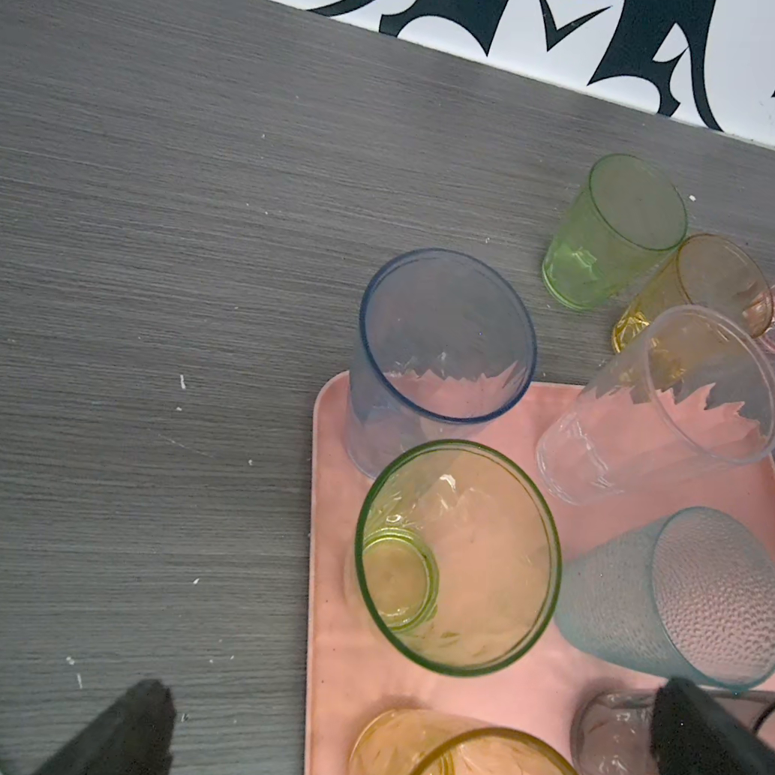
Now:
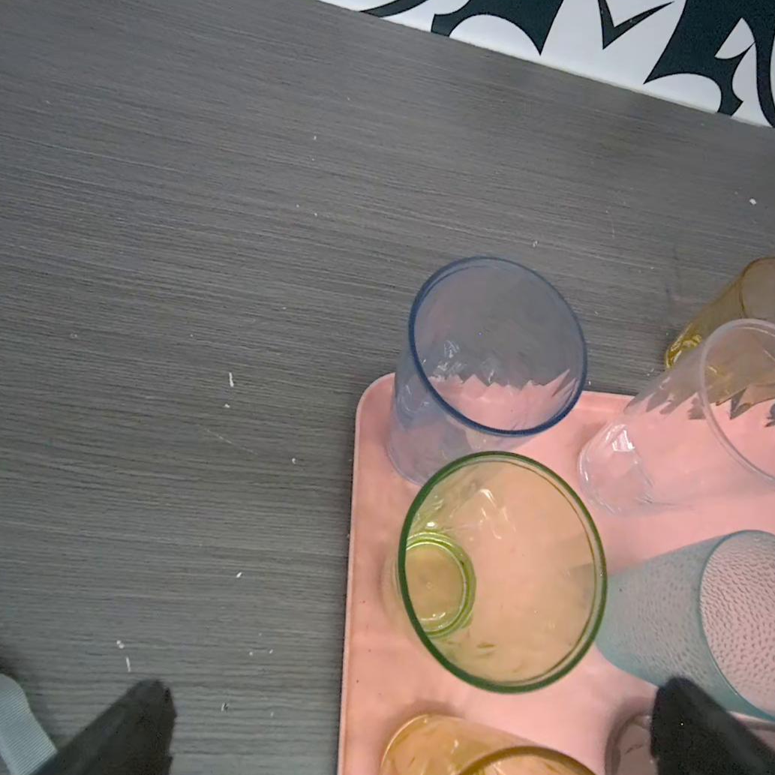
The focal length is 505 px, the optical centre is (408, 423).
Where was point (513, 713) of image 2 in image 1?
[478, 699]
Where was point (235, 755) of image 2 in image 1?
[198, 767]
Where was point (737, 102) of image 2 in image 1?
[675, 103]
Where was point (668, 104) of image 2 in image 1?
[611, 105]
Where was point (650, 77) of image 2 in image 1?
[592, 79]
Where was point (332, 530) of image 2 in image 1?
[292, 530]
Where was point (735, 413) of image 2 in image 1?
[679, 397]
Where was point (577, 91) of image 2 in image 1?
[524, 91]
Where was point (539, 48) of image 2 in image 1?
[486, 49]
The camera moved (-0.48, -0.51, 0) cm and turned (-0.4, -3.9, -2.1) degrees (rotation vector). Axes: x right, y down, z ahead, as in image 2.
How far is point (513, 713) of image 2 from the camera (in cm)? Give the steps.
Match in image 1: (478, 699)
Lens distortion: small, but non-square pixels can throw off triangulation
Estimated depth ~ 30.6 cm
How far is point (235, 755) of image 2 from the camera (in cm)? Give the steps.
Match in image 1: (198, 767)
Lens distortion: small, but non-square pixels can throw off triangulation
Estimated depth ~ 27.2 cm
